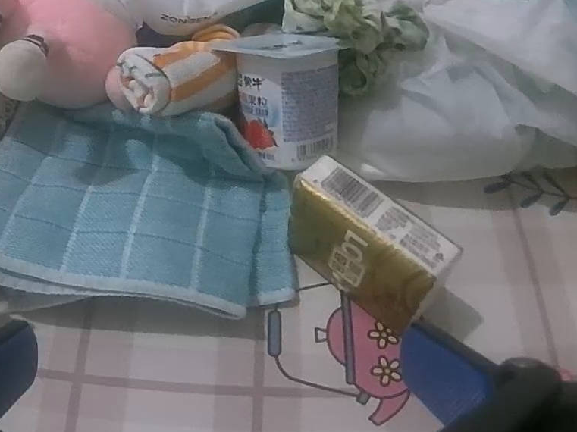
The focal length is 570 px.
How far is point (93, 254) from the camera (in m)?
0.24
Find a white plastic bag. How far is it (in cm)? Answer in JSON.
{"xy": [518, 79], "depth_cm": 25.9}
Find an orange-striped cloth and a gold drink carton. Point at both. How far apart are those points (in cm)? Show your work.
Orange-striped cloth: at (174, 79), depth ≈ 25.1 cm
Gold drink carton: at (355, 237), depth ≈ 21.9 cm
Gap in the image plane ≈ 10.1 cm
Depth gap = 25.1 − 21.9 = 3.2 cm
Total distance = √(gap in the image plane² + depth gap²) = √(10.1² + 3.2²) = 10.6 cm
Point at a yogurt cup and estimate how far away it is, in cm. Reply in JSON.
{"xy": [287, 73], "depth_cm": 26.4}
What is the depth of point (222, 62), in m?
0.28
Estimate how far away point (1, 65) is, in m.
0.23
